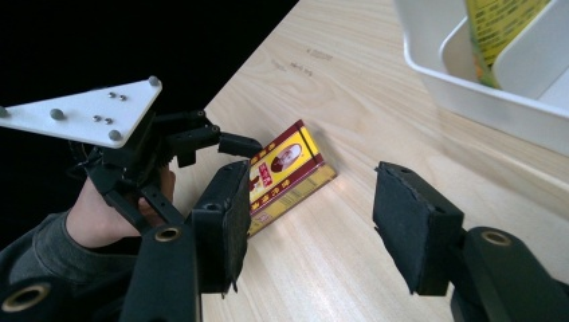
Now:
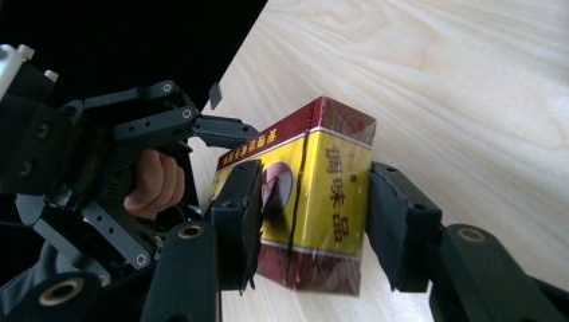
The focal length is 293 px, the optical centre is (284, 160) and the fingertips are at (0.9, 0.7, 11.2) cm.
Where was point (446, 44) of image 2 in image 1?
[372, 118]
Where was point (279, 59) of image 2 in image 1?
[248, 113]
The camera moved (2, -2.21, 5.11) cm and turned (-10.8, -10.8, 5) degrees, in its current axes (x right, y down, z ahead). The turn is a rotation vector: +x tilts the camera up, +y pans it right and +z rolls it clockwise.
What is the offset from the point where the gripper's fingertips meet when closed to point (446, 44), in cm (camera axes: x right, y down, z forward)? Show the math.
Same point in image 1: (372, 118)
Lens distortion: small, but the parallax is too slight for a reliable depth
Depth by eye ≈ 16.2 cm
Right of the camera = (x - centre x) · depth / focal length = (446 - 284) · 16.2 / 293 = 9.0 cm
Down from the camera = (y - centre y) · depth / focal length = (44 - 160) · 16.2 / 293 = -6.4 cm
Offset = (right, down, depth) - fingertips = (9.0, -6.4, 16.2) - (0.9, 0.7, 11.2) = (8.1, -7.1, 5.0) cm
Between the fingers? no
